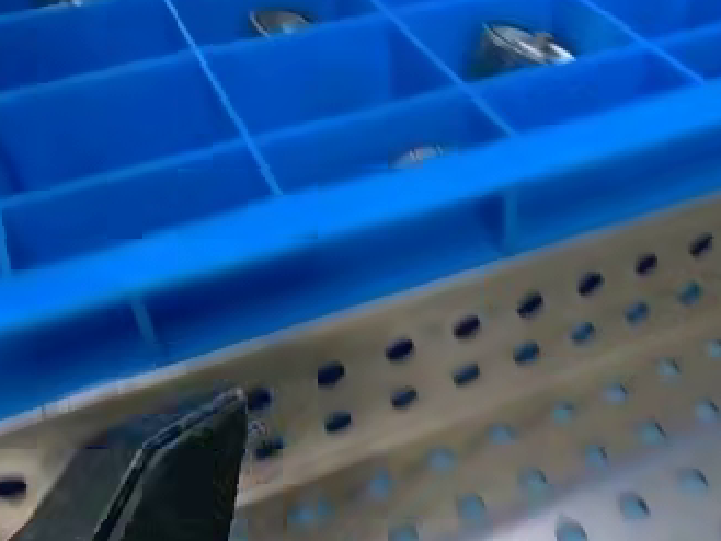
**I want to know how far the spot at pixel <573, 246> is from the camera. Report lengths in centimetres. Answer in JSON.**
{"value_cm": 17.4}

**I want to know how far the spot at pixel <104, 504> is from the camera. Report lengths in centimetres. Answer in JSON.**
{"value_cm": 7.0}

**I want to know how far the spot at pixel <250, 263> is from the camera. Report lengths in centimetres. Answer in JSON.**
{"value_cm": 14.7}

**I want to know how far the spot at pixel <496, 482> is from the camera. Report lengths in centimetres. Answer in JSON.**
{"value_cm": 17.7}

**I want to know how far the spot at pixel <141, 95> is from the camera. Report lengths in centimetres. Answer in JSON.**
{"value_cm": 24.4}

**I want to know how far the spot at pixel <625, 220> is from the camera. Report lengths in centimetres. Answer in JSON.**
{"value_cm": 18.0}

